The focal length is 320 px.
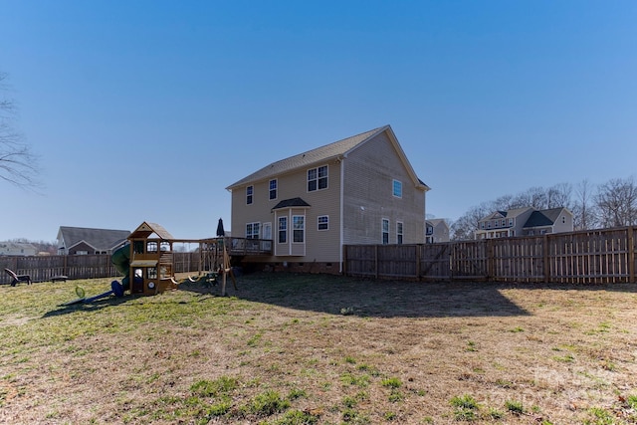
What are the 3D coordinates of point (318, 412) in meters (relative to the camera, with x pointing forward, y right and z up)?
(3.24, -0.01, -2.03)

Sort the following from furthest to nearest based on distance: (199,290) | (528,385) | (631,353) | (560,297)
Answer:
(199,290) → (560,297) → (631,353) → (528,385)

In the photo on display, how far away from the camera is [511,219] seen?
159 ft

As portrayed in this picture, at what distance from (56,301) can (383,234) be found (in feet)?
53.2

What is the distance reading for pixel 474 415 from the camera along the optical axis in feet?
9.87

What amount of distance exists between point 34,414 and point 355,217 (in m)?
15.7

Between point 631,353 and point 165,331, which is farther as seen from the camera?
point 165,331

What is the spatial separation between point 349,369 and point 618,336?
430 centimetres

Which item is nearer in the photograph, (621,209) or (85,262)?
(85,262)

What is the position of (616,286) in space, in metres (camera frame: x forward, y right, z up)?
(9.01, 8.41, -2.08)

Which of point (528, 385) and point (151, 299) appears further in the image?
point (151, 299)

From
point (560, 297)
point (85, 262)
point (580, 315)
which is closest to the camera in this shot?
point (580, 315)

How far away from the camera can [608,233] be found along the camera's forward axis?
962 cm

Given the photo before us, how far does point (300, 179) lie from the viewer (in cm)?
2000

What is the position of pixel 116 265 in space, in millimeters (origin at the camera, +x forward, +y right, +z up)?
(13836, -8735, -2286)

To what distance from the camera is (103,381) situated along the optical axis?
4.37 m

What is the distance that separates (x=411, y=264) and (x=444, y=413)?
454 inches

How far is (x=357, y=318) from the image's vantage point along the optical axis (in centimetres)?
759

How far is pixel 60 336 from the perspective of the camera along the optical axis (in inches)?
262

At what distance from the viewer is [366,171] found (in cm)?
1905

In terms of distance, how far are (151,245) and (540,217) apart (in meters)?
51.9

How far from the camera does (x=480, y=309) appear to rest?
7984mm

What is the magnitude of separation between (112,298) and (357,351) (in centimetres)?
1087
